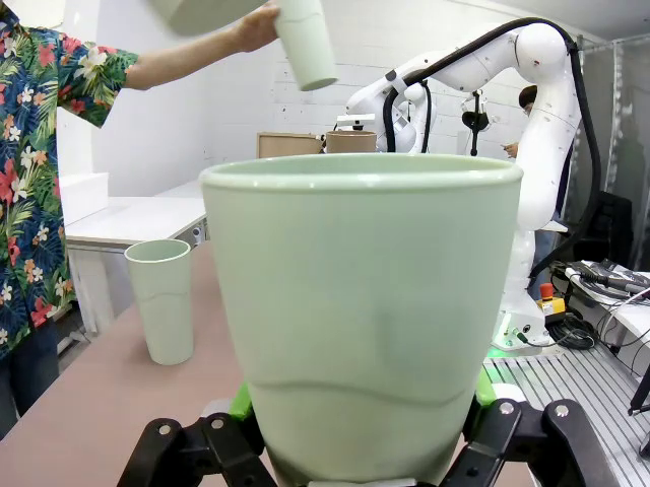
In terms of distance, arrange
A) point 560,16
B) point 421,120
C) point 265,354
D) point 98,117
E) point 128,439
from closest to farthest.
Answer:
point 265,354 < point 128,439 < point 98,117 < point 421,120 < point 560,16

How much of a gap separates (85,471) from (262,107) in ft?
11.195

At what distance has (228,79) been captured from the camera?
10.250 ft

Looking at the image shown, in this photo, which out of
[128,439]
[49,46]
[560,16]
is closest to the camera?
[128,439]

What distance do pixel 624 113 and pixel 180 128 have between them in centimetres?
394.8

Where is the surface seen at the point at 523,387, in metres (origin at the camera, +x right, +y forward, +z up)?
(0.402, 0.651, -0.282)

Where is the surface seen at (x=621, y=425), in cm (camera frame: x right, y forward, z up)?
(57.6, 49.6, -34.5)

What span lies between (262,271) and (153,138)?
2.585 m

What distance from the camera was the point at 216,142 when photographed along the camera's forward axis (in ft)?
10.847

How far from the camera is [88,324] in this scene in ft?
6.500

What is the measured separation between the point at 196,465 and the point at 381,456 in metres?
0.055

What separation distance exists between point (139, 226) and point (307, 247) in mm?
1227

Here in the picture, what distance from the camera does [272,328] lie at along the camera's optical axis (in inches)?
2.95

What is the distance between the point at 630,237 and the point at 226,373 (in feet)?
10.523

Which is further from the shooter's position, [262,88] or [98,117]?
[262,88]

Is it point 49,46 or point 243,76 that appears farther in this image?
point 243,76

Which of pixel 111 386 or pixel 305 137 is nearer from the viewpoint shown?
pixel 111 386

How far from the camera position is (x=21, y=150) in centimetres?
45.1

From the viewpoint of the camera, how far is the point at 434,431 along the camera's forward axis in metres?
0.086

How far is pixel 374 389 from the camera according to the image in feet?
0.249

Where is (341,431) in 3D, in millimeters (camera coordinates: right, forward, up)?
(3, 82, -44)

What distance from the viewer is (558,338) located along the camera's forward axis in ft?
2.633

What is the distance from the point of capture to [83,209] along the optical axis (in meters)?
1.201
